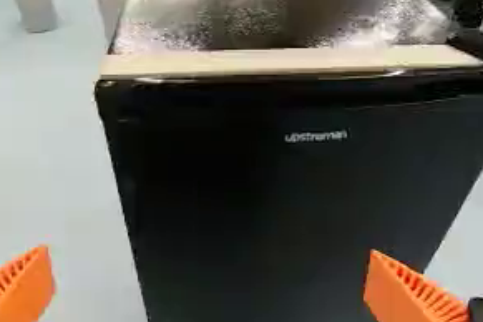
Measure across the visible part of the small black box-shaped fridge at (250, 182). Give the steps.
Real size ≈ 45.9 cm
Edges: (118, 189), (481, 170)
Size in pixels = sqrt((481 - 118)^2 + (189 - 170)^2) = 363 px
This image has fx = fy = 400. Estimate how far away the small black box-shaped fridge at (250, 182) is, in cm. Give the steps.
Depth = focal length * real size / size in pixels = 400 * 45.9 / 363 = 50.6 cm
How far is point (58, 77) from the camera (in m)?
2.123
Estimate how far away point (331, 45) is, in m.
0.484
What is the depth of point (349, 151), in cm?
46.7
